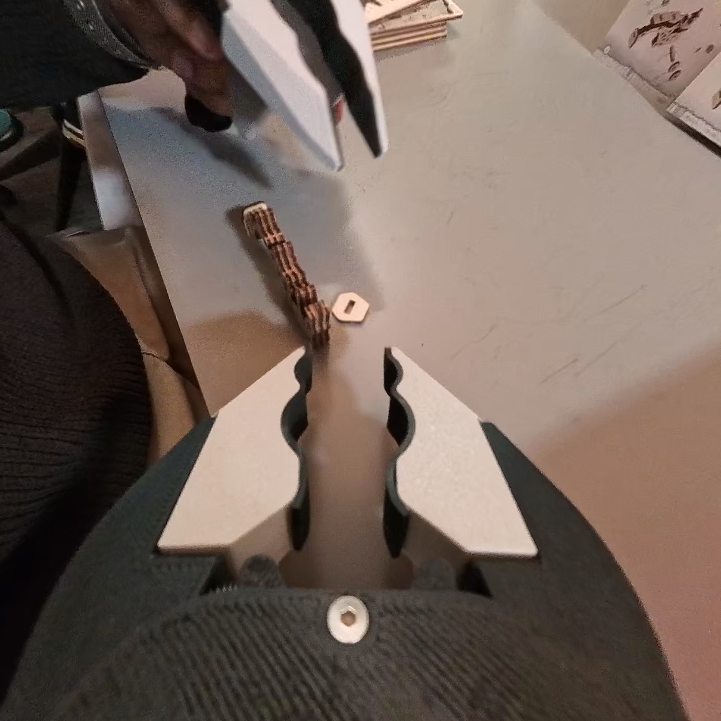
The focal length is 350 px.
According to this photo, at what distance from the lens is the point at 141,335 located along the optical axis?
270 mm

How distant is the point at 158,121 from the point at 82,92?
0.168 ft

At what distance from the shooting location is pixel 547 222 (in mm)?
232

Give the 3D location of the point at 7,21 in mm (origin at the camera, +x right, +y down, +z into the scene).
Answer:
(-209, -198, 210)

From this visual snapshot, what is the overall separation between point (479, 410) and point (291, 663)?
5.79 inches

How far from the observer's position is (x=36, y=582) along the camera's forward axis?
0.495 feet

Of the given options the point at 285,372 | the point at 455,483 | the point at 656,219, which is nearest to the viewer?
the point at 455,483

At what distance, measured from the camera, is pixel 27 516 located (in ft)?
0.488

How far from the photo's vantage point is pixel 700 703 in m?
0.123

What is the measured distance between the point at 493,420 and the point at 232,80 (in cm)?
20.8

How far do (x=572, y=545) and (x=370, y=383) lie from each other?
121 millimetres

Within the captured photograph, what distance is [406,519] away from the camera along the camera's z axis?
69 millimetres

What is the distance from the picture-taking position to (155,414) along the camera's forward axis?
237 millimetres

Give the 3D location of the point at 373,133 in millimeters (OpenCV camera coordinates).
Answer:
(5, -104, 168)

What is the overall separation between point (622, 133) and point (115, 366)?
1.293 feet

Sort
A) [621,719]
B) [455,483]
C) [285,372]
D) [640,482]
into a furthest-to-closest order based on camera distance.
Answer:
[640,482] > [285,372] > [455,483] > [621,719]

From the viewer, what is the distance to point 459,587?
2.57 inches

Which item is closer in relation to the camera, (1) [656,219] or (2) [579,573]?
(2) [579,573]

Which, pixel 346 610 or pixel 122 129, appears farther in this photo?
pixel 122 129

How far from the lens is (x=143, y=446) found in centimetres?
21.1

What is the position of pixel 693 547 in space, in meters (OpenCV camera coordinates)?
(0.141, 0.081, 0.147)

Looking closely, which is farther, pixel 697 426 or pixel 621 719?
pixel 697 426

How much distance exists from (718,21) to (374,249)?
0.947 ft
